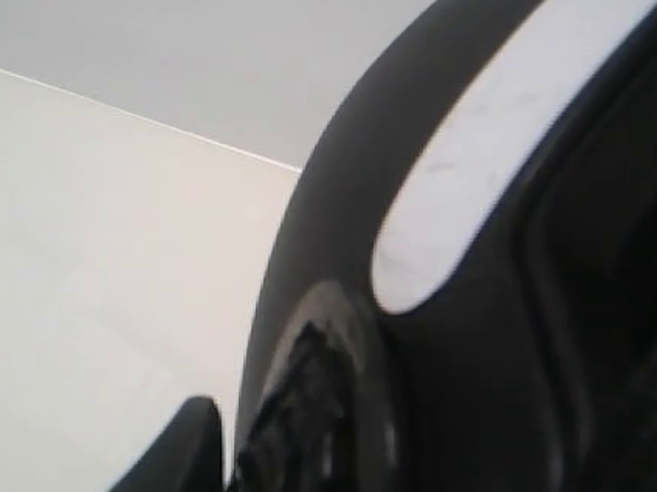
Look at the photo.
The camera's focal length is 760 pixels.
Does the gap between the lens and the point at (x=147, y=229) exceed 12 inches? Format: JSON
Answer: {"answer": true}
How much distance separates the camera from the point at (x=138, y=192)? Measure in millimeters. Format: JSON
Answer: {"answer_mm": 697}
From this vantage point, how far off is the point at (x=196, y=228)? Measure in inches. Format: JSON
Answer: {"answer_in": 26.3}
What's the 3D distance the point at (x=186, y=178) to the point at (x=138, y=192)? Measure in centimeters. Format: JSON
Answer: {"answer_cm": 4.7}
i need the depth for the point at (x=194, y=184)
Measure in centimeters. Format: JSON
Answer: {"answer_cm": 68.5}
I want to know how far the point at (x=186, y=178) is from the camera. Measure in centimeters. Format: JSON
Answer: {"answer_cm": 68.9}
